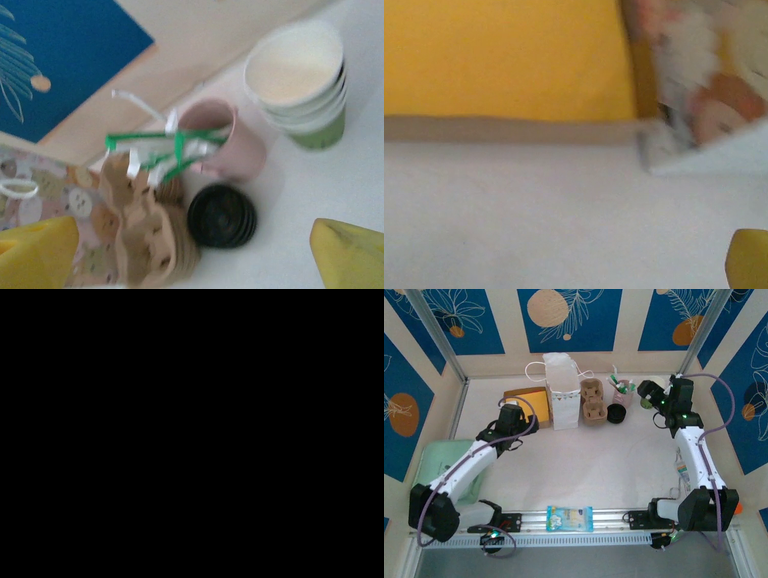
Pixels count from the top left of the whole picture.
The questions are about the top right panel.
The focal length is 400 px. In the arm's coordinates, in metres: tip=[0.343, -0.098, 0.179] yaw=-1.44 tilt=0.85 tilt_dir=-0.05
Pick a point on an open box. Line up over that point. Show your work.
Open box: pixel (472, 11)
Where the gripper would land: (470, 259)
Gap right in the image ≈ -0.006 m
Gap up in the image ≈ 0.161 m
Image right, in the arm's axes = (cos(yaw), sin(yaw)) = (cos(-1.44), sin(-1.44)) = (0.130, -0.991)
Image up, in the arm's axes = (-sin(yaw), cos(yaw)) = (0.991, 0.130)
Move = gap right × image right + gap up × image up = -0.006 × (0.130, -0.991) + 0.161 × (0.991, 0.130) = (0.159, 0.027) m
Goal = tip + move = (0.343, -0.098) + (0.159, 0.027) = (0.502, -0.071) m
Distance to move = √(0.159² + 0.027²) = 0.161 m
Already lined up (within 0.02 m)? 0.161 ≥ 0.02, so no
